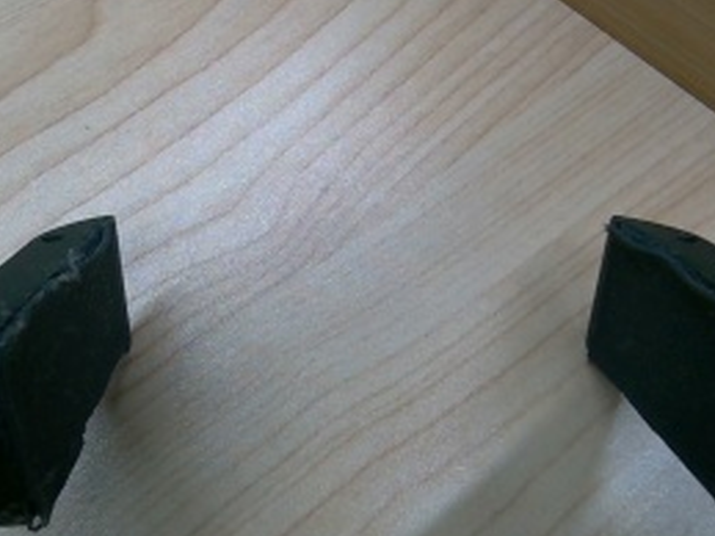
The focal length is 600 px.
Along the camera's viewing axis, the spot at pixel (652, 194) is 116 mm out.
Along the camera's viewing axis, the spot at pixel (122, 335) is 93 mm out.
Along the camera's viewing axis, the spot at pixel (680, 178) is 118 mm out.
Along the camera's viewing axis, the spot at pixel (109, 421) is 92 mm out.
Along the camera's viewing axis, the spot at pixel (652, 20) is 123 mm out.
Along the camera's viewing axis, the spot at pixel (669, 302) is 76 mm out.
